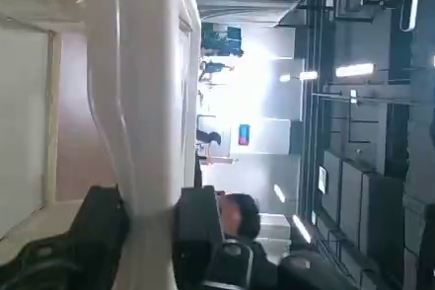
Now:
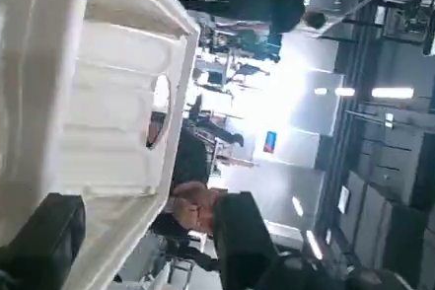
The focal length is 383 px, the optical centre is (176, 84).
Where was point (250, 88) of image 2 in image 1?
[217, 85]
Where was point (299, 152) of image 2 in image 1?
[273, 140]
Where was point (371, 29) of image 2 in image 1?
[323, 12]
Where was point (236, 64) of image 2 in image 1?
[201, 63]
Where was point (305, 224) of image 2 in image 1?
[289, 209]
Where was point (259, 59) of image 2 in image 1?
[224, 55]
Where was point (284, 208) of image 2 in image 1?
[268, 197]
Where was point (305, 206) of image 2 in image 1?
[286, 192]
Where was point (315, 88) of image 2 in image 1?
[279, 76]
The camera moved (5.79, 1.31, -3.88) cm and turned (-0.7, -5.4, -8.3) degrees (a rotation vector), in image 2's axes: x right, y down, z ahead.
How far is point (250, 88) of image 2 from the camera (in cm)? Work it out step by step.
Same point in image 1: (217, 85)
Lens distortion: small
Corrected for the turn = (217, 85) rotated by (0.7, 5.4, 8.3) degrees = (254, 89)
Parallax in x = 254 − 250 = 4 px, too small to triangulate
Estimated depth ≈ 673.0 cm
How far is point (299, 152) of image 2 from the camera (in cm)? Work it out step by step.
Same point in image 1: (273, 140)
Lens distortion: small
Corrected for the turn = (273, 140) rotated by (0.7, 5.4, 8.3) degrees = (303, 153)
Parallax in x = 303 − 299 = 4 px, too small to triangulate
Estimated depth ≈ 661.8 cm
